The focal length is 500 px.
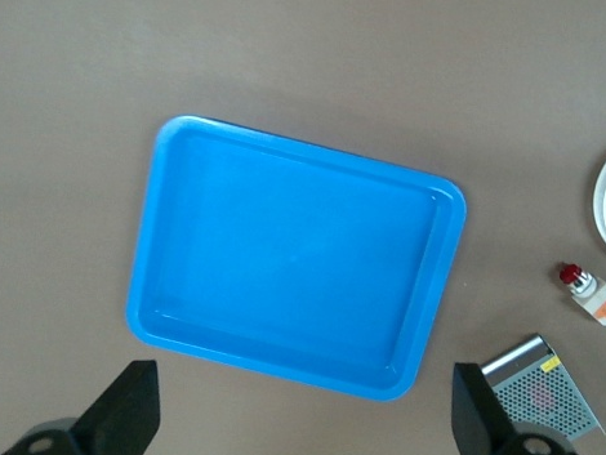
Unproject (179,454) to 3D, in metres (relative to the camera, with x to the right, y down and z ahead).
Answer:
(-0.152, 0.283, 0.648)

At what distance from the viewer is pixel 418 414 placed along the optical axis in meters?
0.61

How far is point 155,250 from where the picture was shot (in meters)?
0.57

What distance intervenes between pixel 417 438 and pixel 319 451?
0.401 ft

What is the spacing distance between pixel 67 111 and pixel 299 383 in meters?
0.41

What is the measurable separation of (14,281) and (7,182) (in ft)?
0.39

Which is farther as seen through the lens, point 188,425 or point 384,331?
point 188,425

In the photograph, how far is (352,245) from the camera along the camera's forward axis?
1.856 feet

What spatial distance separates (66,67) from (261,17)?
21.8 cm

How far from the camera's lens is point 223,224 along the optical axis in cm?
57.2

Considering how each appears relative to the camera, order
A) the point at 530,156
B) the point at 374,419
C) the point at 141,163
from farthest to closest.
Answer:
the point at 374,419
the point at 141,163
the point at 530,156

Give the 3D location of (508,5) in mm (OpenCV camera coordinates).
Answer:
(214, -231, 494)

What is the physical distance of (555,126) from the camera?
518mm

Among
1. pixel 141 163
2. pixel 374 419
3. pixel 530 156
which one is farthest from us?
pixel 374 419

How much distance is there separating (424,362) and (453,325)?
0.06 meters

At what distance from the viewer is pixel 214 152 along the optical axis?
55.3 centimetres

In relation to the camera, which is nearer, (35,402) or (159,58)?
(159,58)

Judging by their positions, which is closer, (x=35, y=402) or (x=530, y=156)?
(x=530, y=156)

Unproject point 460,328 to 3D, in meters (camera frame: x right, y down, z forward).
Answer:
(0.186, 0.118, 0.581)

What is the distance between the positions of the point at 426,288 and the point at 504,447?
17.81 inches

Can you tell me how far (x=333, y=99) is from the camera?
20.93 inches

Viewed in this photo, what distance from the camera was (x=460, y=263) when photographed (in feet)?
1.85

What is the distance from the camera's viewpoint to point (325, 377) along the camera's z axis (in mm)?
582
